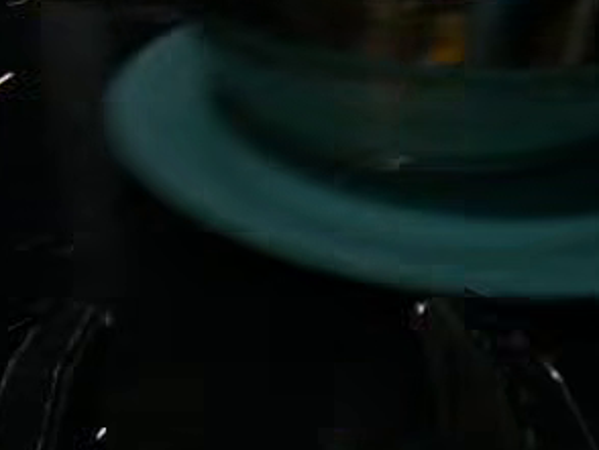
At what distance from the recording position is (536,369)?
0.09 m

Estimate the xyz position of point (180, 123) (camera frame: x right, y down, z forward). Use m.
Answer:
(-0.040, -0.034, 0.273)

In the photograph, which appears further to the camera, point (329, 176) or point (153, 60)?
point (153, 60)

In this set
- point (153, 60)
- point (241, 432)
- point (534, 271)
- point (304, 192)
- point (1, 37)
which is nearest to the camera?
point (241, 432)

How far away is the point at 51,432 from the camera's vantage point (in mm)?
75

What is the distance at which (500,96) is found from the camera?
21.1 centimetres

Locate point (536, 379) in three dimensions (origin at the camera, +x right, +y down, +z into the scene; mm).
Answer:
(24, 16, 87)

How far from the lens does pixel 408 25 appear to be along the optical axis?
200 mm

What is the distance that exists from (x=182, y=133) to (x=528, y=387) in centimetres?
19.8

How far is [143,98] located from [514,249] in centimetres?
13.2

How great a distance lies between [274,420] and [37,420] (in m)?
0.11

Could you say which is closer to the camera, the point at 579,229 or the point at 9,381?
the point at 9,381

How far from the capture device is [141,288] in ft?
0.72

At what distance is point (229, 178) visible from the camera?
25.0cm

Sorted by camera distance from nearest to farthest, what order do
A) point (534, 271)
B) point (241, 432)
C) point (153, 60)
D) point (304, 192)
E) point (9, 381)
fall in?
point (9, 381) < point (241, 432) < point (534, 271) < point (304, 192) < point (153, 60)

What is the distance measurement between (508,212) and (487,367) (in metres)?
0.17

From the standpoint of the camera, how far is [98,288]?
21.8 centimetres

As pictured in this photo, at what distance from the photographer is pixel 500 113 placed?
215 millimetres

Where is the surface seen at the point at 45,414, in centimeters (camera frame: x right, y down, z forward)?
(-2.4, 1.8, 7.7)

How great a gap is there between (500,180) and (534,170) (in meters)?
0.02

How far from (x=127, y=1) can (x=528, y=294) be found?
28.7 cm

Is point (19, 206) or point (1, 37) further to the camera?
point (1, 37)

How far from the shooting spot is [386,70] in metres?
0.21
